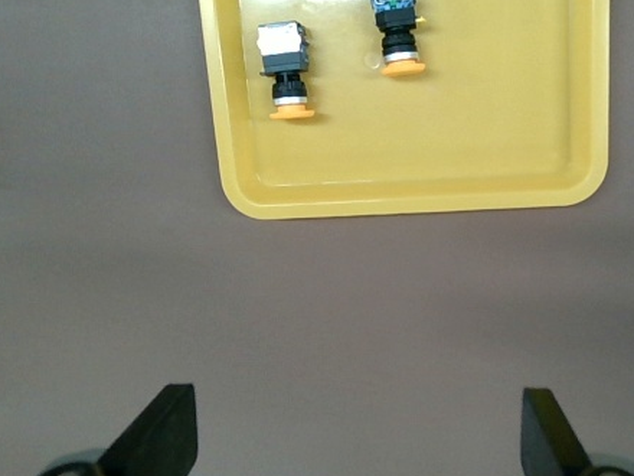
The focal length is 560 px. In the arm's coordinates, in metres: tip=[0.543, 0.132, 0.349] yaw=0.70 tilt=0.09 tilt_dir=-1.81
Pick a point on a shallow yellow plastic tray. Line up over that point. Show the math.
Shallow yellow plastic tray: pixel (502, 129)
Where the gripper would land: (413, 199)
Offset right in the image ≈ 0.079 m
Offset up in the image ≈ 0.061 m
Image right, in the arm's axes = (cos(yaw), sin(yaw)) = (cos(0.70), sin(0.70)) = (0.765, 0.644)
Image up, in the arm's axes = (-sin(yaw), cos(yaw)) = (-0.644, 0.765)
Move = offset right · image right + offset up · image up = 0.079 · (0.765, 0.644) + 0.061 · (-0.644, 0.765) = (0.021, 0.098) m
Goal = tip + move = (0.543, 0.132) + (0.021, 0.098) = (0.564, 0.230) m
Length of the move = √(0.021² + 0.098²) = 0.100 m
Lined up before moving (within 0.02 m)? 0.100 ≥ 0.02, so no
